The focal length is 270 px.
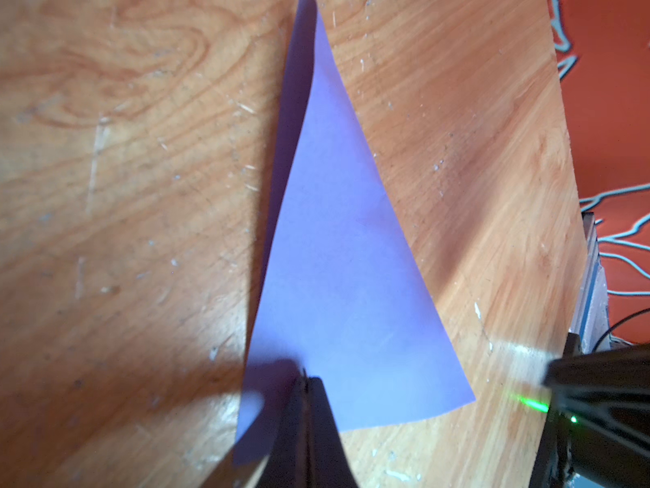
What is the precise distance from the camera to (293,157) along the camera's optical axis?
91 mm

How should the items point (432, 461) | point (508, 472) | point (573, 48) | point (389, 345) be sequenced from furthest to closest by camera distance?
point (573, 48) → point (508, 472) → point (432, 461) → point (389, 345)

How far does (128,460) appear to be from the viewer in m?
0.064

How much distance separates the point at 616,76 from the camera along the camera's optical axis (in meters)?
0.368

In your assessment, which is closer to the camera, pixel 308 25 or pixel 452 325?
pixel 308 25

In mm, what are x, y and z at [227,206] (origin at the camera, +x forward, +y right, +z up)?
(79, -29, 10)

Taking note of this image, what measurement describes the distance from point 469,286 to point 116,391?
18.3 cm

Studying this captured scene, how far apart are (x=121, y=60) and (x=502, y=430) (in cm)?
29.1

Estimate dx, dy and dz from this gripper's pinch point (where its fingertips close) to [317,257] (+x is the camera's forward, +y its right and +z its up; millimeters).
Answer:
(1, 5, 44)

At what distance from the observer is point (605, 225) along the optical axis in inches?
18.04

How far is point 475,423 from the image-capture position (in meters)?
0.185

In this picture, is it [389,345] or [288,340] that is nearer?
[288,340]

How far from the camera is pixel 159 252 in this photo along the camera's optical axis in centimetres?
6.8

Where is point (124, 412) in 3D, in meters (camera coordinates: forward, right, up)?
(0.063, -0.049, -0.038)

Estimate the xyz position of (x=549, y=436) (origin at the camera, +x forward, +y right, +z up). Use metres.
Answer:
(0.302, 0.228, -0.184)

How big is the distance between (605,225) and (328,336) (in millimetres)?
565

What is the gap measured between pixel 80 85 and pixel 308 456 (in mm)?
97

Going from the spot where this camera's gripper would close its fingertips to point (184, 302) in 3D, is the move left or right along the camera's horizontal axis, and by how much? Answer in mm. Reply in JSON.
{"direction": "left", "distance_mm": 31}

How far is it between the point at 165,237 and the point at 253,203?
0.088 ft

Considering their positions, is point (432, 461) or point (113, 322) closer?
point (113, 322)

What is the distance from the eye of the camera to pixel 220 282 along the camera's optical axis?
78mm

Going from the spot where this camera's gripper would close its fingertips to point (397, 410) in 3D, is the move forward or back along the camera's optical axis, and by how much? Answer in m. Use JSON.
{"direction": "forward", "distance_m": 0.034}

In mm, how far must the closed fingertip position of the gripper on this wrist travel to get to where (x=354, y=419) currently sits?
30

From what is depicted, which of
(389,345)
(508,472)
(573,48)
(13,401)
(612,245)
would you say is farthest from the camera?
(612,245)

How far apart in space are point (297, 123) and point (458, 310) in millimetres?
141

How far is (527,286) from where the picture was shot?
25.0 centimetres

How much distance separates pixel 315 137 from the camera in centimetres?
9.5
